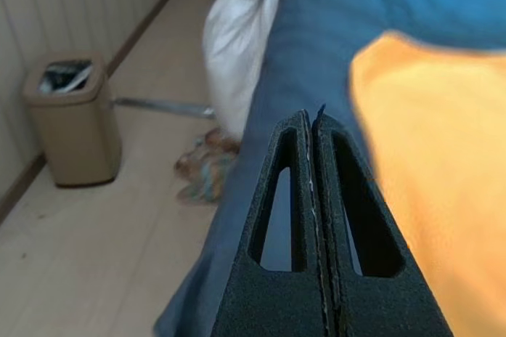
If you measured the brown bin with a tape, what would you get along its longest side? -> 0.320 m, roughly.
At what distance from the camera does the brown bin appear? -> Looks like 1.038 m.
